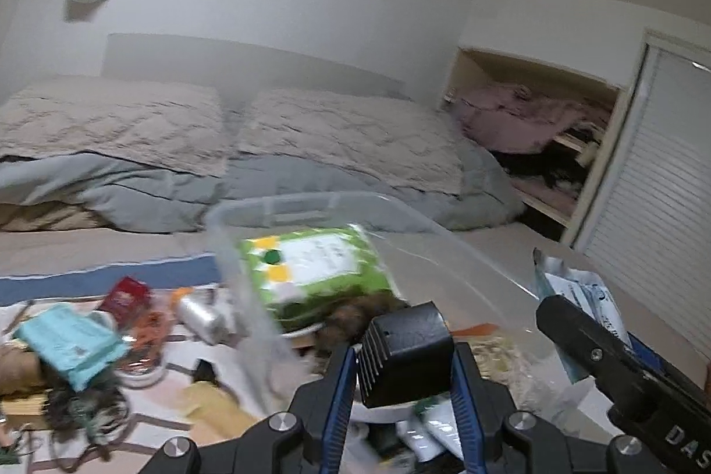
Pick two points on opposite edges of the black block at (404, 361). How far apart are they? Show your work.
Actual size ≈ 3.0 cm
Endpoints: (392, 313), (415, 400)
Apparent size = √((415 − 392)² + (400 − 313)²) = 90 px
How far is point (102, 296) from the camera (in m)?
0.389
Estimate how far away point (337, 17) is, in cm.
105.5
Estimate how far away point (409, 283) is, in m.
0.467
